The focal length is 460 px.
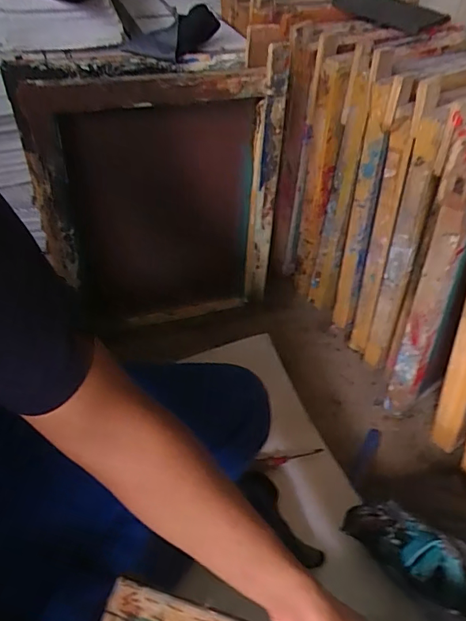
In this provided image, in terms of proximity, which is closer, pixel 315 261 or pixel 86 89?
pixel 86 89

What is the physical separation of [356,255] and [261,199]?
0.198 m

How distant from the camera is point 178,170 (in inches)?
27.74

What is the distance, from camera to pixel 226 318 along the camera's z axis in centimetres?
91.2

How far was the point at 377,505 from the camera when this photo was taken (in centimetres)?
59.0

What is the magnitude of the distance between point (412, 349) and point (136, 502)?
489mm

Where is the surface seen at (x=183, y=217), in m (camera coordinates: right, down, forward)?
(-0.085, -0.159, 0.777)

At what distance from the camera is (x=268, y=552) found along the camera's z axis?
0.445 metres

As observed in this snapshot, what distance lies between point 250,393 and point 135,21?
612mm

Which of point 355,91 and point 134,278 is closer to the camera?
point 355,91

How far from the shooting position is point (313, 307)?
95.5 centimetres

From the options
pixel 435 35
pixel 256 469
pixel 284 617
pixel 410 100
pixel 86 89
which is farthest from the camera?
pixel 435 35

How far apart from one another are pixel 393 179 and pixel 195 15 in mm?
374

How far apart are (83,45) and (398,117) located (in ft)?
1.432

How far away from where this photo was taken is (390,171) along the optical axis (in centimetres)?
67.5

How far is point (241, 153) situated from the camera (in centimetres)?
71.7

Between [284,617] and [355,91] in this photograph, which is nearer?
[284,617]

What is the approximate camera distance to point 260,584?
452mm

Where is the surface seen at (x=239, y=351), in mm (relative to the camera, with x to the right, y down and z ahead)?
(12, 75, 838)

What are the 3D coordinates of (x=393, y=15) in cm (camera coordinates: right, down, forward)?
(27.9, -51.2, 79.2)

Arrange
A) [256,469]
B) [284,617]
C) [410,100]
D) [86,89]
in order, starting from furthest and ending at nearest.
1. [256,469]
2. [410,100]
3. [86,89]
4. [284,617]

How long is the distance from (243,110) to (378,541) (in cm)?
63.2

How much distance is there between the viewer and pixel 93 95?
579mm
